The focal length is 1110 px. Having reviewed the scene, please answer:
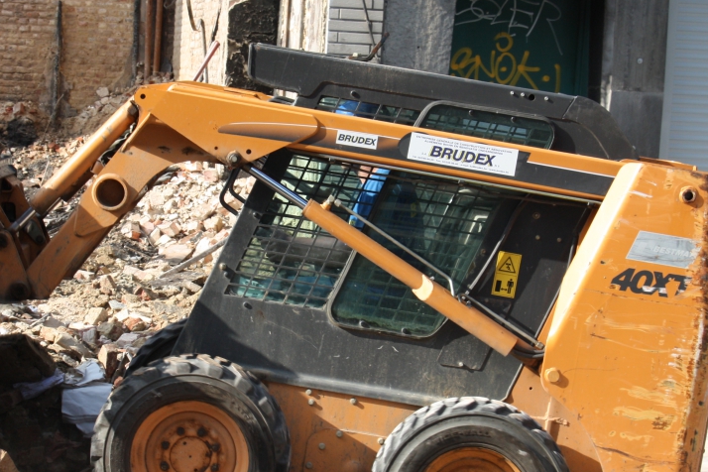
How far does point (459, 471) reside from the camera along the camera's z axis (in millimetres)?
5057

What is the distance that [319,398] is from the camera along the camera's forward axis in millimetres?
5233

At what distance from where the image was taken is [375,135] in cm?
520

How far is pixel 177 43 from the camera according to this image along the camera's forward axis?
17742mm

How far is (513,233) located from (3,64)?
14.7 metres

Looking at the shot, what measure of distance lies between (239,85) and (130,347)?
17.9 ft

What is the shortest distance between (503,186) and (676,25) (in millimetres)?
5366

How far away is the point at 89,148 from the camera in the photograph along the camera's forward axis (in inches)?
212

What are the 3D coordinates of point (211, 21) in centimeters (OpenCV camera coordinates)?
(-196, -295, 1527)

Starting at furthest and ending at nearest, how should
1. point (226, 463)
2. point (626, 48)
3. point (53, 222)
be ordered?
point (626, 48)
point (53, 222)
point (226, 463)

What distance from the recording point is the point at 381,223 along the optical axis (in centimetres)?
530

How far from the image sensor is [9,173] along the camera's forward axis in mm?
5651

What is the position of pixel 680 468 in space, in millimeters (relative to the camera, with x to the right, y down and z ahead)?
(1466, 1048, 5068)

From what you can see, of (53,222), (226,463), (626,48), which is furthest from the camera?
(626,48)

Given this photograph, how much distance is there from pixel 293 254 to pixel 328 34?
4.34 metres

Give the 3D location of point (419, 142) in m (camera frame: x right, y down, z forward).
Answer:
(0.30, -0.43, 5.19)

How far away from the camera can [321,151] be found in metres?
5.21

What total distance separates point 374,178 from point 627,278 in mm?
1239

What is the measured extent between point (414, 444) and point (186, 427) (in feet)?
3.49

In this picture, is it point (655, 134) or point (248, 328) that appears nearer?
point (248, 328)

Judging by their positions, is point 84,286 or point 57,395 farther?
point 84,286

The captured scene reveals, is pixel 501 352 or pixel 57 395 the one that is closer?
pixel 501 352

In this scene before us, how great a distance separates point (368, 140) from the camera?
5196 mm
